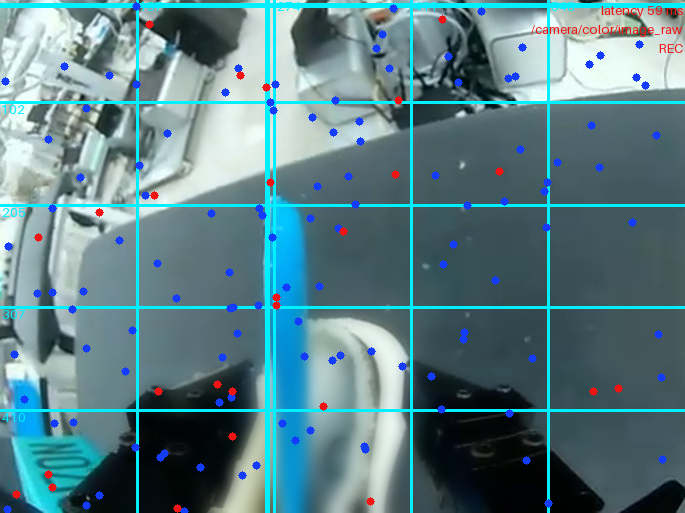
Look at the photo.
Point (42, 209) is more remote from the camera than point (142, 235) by 60.4 cm.
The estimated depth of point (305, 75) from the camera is 89.2 cm.
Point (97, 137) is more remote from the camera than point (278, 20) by 67.8 cm.
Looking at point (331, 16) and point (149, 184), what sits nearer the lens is point (331, 16).
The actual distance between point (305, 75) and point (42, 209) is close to 119.8 cm.
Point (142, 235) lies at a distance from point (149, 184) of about 164.8 cm.
